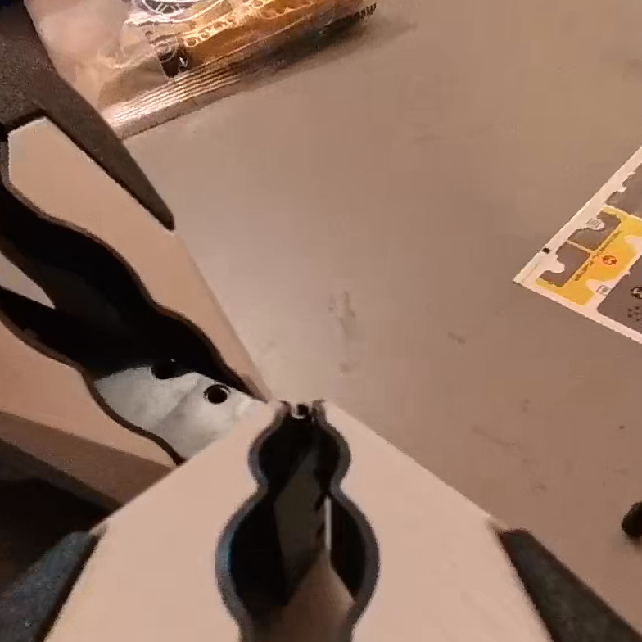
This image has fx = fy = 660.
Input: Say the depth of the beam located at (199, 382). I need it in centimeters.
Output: 16
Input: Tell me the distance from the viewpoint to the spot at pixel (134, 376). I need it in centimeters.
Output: 17
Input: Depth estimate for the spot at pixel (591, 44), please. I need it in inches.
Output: 15
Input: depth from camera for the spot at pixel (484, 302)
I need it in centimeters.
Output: 26
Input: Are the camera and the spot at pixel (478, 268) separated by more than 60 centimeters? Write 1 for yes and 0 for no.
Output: 0
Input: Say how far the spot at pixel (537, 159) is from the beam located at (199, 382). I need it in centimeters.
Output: 22
